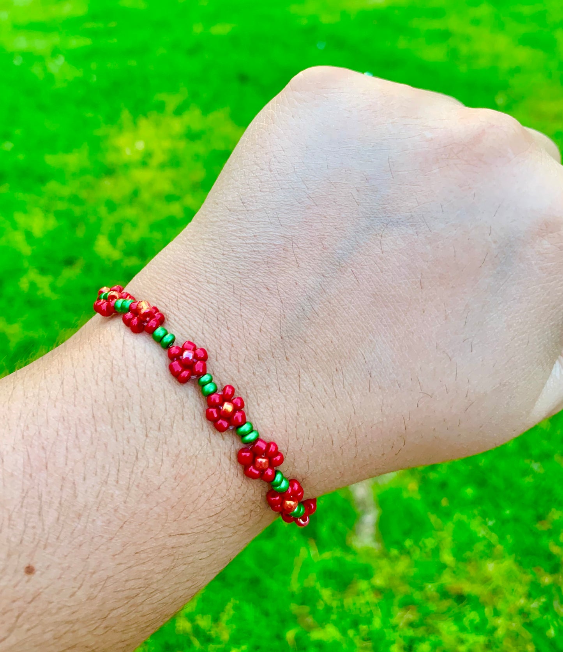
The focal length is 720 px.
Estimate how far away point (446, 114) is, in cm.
15.6
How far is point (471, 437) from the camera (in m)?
0.154
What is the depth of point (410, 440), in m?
0.153
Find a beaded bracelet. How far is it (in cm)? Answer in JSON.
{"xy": [217, 403], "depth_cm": 14.0}
